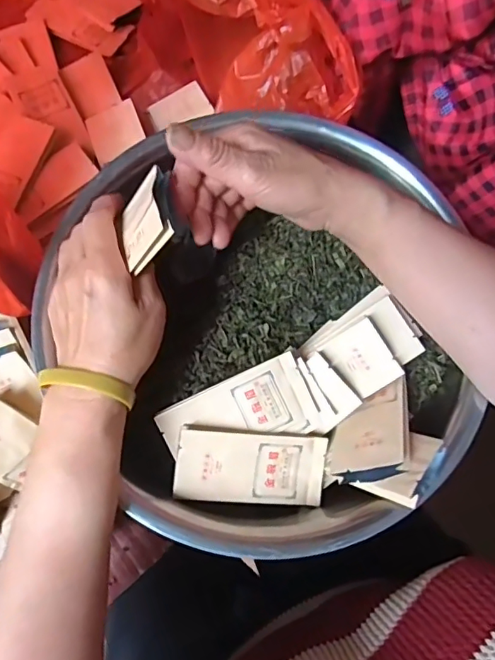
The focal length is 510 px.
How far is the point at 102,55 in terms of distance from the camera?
0.506 metres

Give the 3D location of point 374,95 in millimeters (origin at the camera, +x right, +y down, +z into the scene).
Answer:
(120, -223, 480)

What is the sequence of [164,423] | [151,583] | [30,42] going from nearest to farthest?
[164,423] → [151,583] → [30,42]

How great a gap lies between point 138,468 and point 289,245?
0.704 ft

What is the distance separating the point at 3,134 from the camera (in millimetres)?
470

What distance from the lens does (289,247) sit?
1.396 feet

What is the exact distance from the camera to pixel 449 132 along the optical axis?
0.472 metres

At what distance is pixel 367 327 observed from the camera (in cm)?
39.1

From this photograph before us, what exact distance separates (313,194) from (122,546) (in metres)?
0.320

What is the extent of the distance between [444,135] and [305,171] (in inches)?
9.53

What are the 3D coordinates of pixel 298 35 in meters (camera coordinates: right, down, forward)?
(0.039, -0.224, 0.380)

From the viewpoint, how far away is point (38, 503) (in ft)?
1.001

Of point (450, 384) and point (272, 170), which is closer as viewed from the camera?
point (272, 170)

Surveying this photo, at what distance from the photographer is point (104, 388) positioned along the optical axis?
31.3cm

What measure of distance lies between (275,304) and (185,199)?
12.7cm

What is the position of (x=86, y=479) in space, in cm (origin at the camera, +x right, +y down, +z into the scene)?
(-9.7, 9.0, 30.6)

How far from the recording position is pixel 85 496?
0.996 ft

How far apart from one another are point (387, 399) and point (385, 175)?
0.183m

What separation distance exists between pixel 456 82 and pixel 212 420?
35.0 centimetres

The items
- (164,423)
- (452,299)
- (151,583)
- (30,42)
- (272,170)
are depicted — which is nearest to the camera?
(272,170)

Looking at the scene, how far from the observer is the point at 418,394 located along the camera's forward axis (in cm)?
41.6

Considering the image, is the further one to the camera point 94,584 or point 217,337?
point 217,337
